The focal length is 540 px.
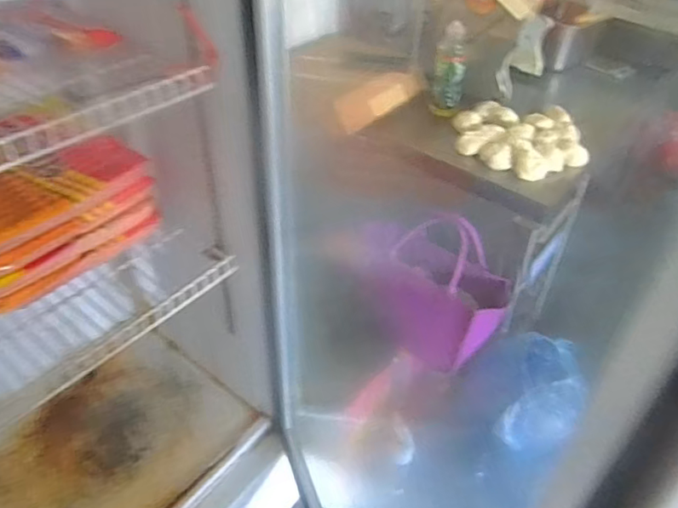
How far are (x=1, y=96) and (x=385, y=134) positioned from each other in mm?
775

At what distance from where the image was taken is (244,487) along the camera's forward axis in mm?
1155

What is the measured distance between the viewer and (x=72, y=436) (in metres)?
1.145

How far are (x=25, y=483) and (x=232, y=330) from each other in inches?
18.07

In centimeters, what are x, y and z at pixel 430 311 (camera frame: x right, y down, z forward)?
(20.6, 12.3, 119.5)

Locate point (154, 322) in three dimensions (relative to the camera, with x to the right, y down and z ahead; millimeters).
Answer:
(-255, 92, 779)

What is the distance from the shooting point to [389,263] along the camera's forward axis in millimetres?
1155

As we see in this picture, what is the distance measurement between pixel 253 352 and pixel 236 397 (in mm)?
169

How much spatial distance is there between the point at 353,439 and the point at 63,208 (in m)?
0.845

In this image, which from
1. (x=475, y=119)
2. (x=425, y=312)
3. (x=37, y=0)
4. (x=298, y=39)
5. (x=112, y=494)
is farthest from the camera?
(x=298, y=39)

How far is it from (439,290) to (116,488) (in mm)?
725

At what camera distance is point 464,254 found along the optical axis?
112.2 centimetres

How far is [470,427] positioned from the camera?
49.09 inches

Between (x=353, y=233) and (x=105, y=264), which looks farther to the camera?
(x=353, y=233)

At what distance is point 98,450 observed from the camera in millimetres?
1126

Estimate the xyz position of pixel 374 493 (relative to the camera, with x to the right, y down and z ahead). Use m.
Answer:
(0.087, 0.549, 1.299)

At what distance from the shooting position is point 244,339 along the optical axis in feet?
3.513

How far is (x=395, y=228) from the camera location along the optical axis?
1146mm

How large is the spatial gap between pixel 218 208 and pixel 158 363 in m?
0.548

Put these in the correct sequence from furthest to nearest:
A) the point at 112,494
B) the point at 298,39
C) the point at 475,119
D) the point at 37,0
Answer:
the point at 298,39 > the point at 475,119 > the point at 112,494 > the point at 37,0

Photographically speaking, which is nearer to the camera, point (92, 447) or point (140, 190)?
point (140, 190)

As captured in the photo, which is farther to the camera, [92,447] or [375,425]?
[375,425]

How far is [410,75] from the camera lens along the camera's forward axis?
4.216 feet
